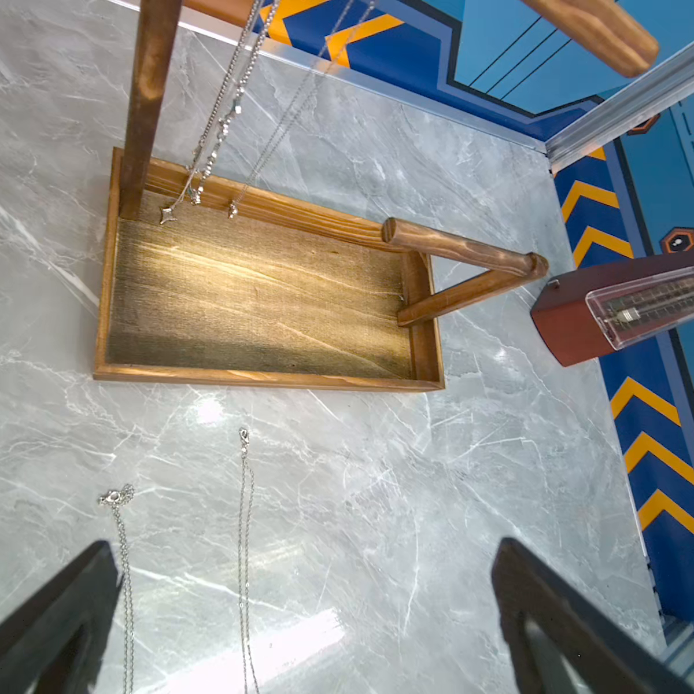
* **TCP to the wooden jewelry stand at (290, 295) along tool axis:** 0.27 meters
* **lateral correction for the wooden jewelry stand:** left
